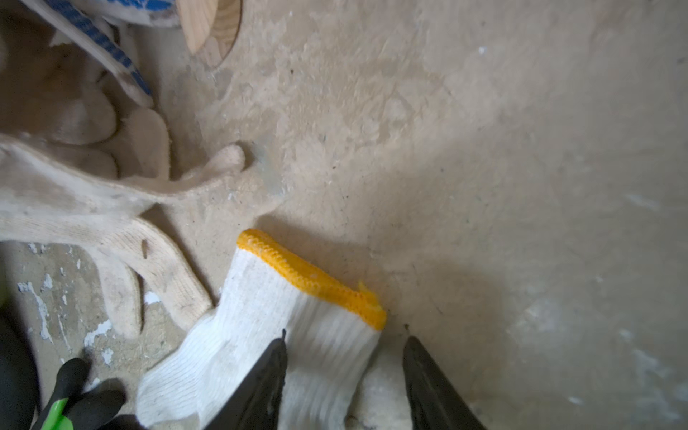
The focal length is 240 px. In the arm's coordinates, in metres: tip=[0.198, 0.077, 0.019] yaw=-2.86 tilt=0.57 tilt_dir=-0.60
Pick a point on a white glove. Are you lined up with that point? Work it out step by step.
White glove: at (282, 316)
Going straight down, the gripper lands at: (347, 347)
Offset right in the picture ≈ -0.028 m
Offset up in the picture ≈ 0.009 m
Picture right, in the arm's axes = (cos(yaw), sin(yaw)) = (cos(-2.86), sin(-2.86)) = (-0.961, -0.278)
Picture up, in the arm's axes = (-sin(yaw), cos(yaw)) = (0.278, -0.961)
Move = offset right · picture right + offset up · picture up = -0.028 · (-0.961, -0.278) + 0.009 · (0.278, -0.961) = (0.029, -0.001) m
Goal = tip + move = (0.198, 0.077) + (0.029, -0.001) = (0.227, 0.076) m
Distance to move = √(0.029² + (-0.001)²) = 0.029 m
Lined up (within 0.02 m)? 0.029 ≥ 0.02, so no
